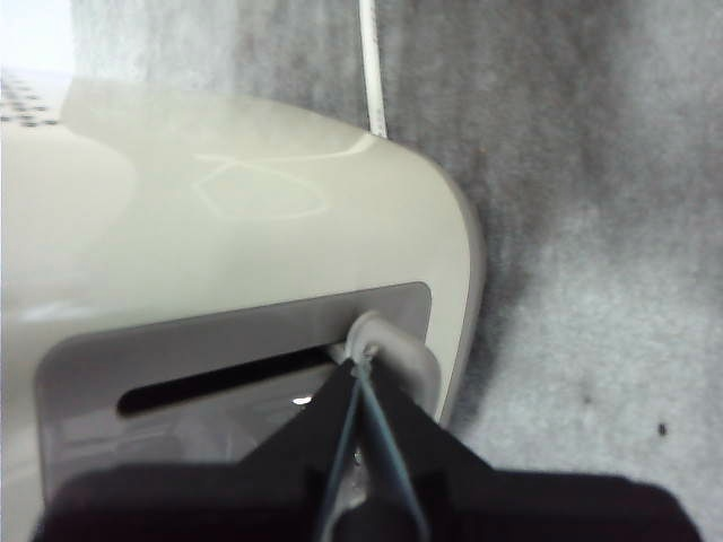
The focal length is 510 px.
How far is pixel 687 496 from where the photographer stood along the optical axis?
0.149 meters

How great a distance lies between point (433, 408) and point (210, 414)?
0.058 metres

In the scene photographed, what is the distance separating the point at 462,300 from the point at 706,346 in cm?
7.3

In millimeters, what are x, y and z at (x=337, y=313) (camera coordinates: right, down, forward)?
(-9, 12, 142)

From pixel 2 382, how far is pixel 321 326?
7.1 cm

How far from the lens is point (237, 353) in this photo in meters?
0.125

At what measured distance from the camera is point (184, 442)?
0.124 metres

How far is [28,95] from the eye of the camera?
0.484 ft

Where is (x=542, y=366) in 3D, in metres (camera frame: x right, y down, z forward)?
(0.061, 0.034, 0.180)

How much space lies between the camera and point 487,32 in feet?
0.598

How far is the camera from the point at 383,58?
0.222m

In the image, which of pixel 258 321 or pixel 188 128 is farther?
pixel 188 128

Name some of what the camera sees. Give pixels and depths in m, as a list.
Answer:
- lever (389, 344): 0.138 m

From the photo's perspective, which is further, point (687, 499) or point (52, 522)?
point (687, 499)

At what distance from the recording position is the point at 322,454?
83mm

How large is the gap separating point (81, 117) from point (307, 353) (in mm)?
89

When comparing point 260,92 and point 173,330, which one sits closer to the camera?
point 173,330

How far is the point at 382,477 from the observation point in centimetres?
9.7
